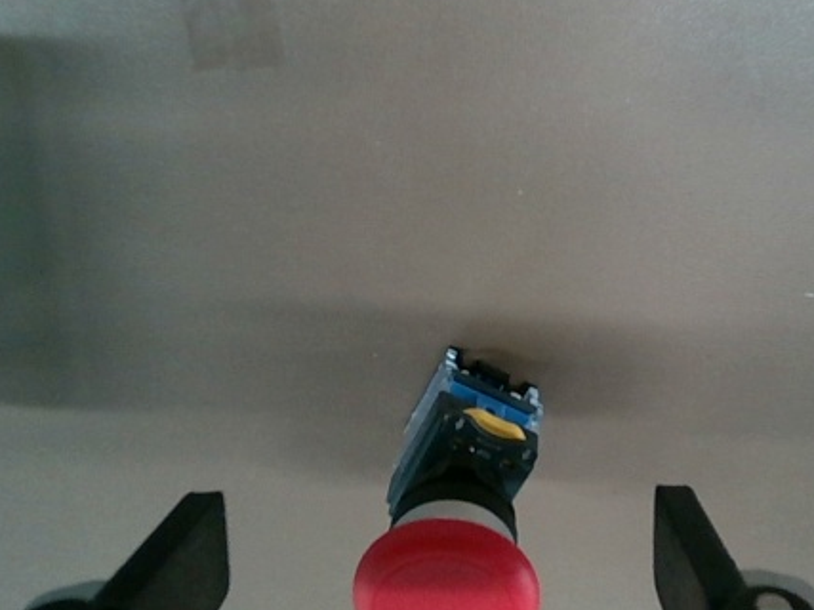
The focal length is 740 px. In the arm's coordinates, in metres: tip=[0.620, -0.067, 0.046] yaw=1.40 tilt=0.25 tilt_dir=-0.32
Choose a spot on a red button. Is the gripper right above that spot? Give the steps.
Red button: pixel (448, 591)
Where the gripper would land: (443, 506)
Error right in the image ≈ 0.003 m
Error up in the image ≈ -0.005 m
Image right, in the arm's axes = (cos(yaw), sin(yaw)) = (cos(1.40), sin(1.40)) = (0.170, 0.985)
Image up, in the arm's axes = (-sin(yaw), cos(yaw)) = (-0.985, 0.170)
Move = error right × image right + error up × image up = 0.003 × (0.170, 0.985) + (-0.005) × (-0.985, 0.170) = (0.005, 0.002) m
Goal = tip + move = (0.620, -0.067) + (0.005, 0.002) = (0.625, -0.065) m
Distance to move = √(0.005² + 0.002²) = 0.005 m
Lined up (within 0.02 m)? 0.005 < 0.02, so yes
